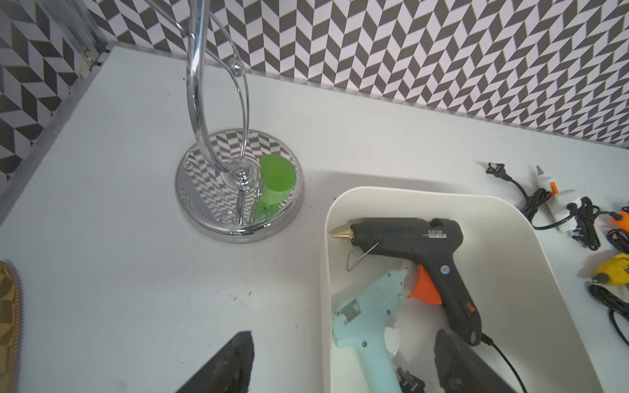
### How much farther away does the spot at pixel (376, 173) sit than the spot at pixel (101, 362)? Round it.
16 cm.

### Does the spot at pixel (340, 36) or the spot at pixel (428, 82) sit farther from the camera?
The spot at pixel (428, 82).

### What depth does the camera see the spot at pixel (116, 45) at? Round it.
35 cm.

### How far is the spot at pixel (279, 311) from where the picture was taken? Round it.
24 cm.

